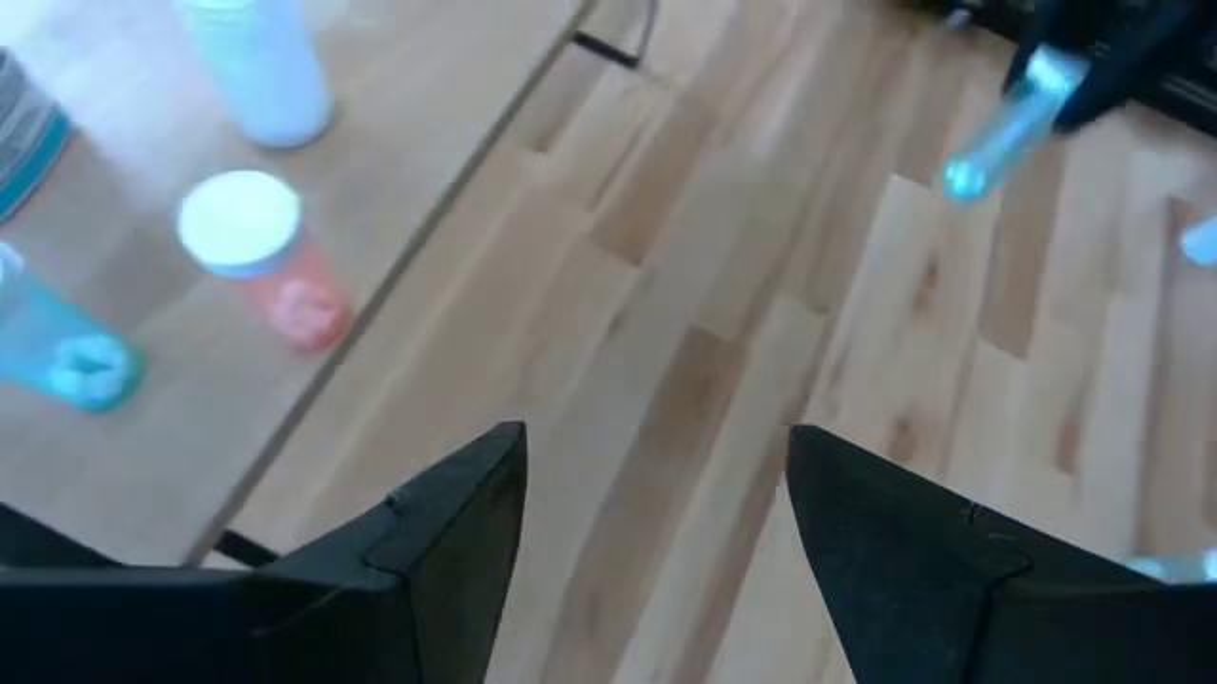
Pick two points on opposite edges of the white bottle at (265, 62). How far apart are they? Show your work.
Physical size: about 3.2 cm
Edge pixels: (215, 81), (312, 46)
Apparent size = sqrt((312 - 215)^2 + (81 - 46)^2) = 103 px
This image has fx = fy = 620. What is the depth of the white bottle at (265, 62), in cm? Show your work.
Depth = focal length * physical size / apparent size = 620 * 3.2 / 103 = 19.3 cm
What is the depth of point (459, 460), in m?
0.087
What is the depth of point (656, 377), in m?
0.374
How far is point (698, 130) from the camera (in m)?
0.448
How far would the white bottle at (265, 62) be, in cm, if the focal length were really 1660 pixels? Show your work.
Depth = focal length * physical size / apparent size = 1660 * 3.2 / 103 = 51.6 cm
